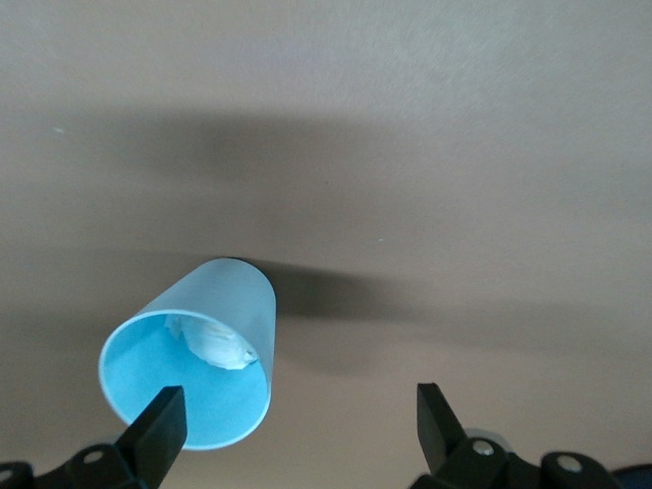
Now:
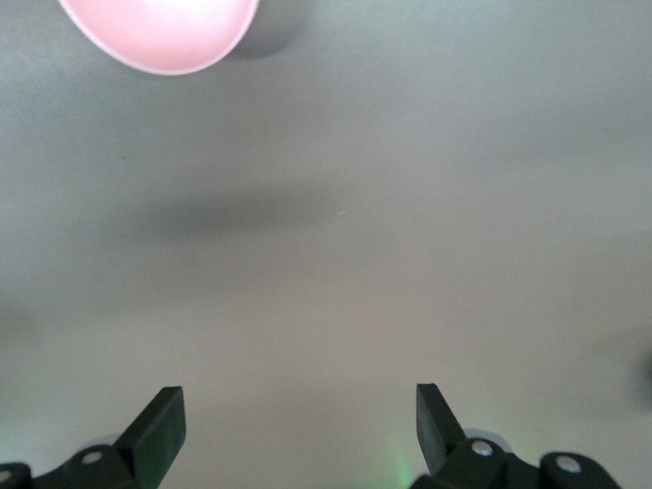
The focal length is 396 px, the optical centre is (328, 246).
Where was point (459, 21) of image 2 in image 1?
out of view
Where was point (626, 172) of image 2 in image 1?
[527, 187]
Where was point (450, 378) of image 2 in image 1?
[224, 475]
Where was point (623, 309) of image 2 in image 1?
[498, 425]
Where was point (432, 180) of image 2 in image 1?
[208, 107]
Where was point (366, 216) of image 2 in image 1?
[90, 144]
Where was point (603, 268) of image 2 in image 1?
[475, 349]
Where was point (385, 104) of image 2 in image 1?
out of view
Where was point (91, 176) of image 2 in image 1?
out of view
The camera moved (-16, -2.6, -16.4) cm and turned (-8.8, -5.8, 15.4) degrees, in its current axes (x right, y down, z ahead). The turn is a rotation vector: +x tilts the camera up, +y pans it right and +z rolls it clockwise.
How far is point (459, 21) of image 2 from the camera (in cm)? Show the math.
In image 1: out of view, so can't triangulate
Depth ≈ 29.9 cm
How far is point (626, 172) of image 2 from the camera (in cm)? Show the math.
In image 1: (527, 187)
Lens distortion: small
Without the rotation = (527, 187) rotated by (8.8, 5.8, -15.4) degrees = (556, 55)
Shift in y = 55 - 172 = -117 px
Pixels from centre = 55 - 246 = -191 px
Depth = (focal length · move down - pixels from centre · move ahead) / shift = (396 · (-2.6) - (-191) · (-16.4)) / (-117) = (-1029.6 - 3132.4) / (-117) = -4162 / (-117) = 35.6 cm
